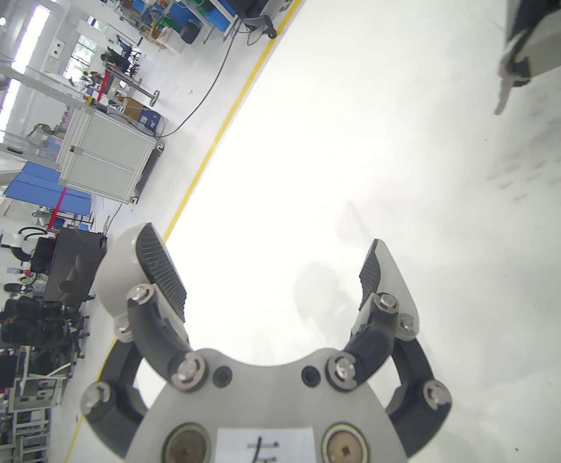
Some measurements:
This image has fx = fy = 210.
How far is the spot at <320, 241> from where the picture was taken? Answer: 20.9 cm, roughly.
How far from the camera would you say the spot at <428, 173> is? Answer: That's 16.2 cm.
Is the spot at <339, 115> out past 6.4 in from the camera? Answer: yep
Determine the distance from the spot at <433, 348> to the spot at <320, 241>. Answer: Around 11.9 cm, point to point.
